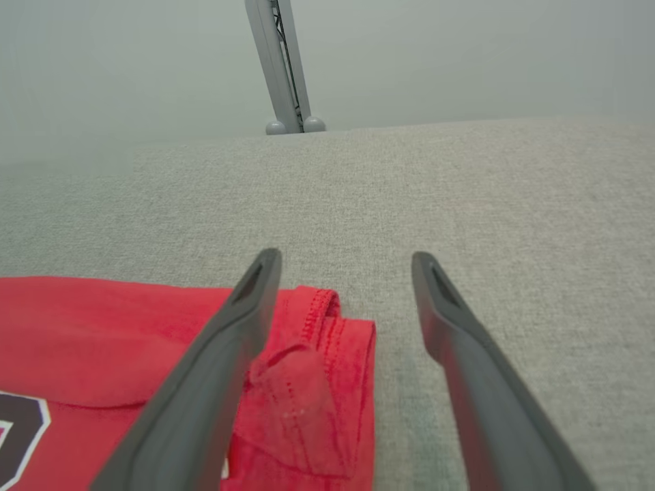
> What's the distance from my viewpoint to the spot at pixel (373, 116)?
57.7 centimeters
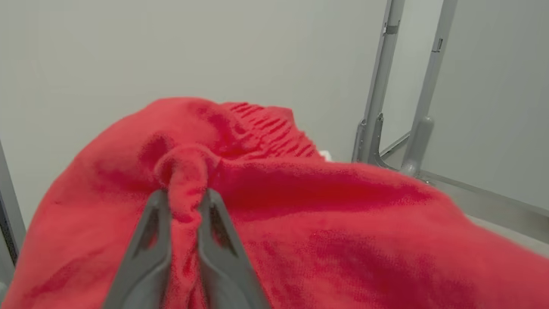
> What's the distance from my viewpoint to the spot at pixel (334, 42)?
92.2 centimeters
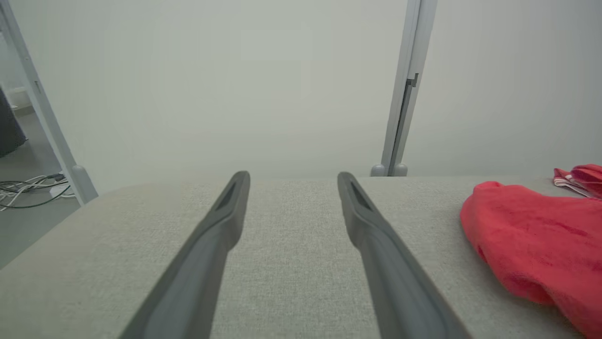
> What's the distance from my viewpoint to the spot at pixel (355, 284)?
21.6 centimeters
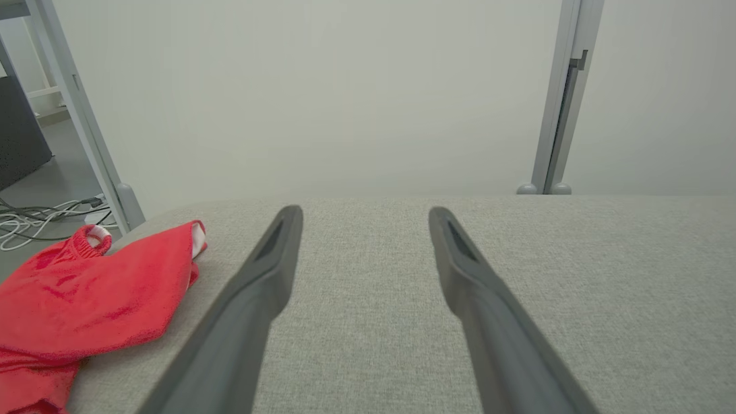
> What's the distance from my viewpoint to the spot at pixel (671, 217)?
33.5 centimeters
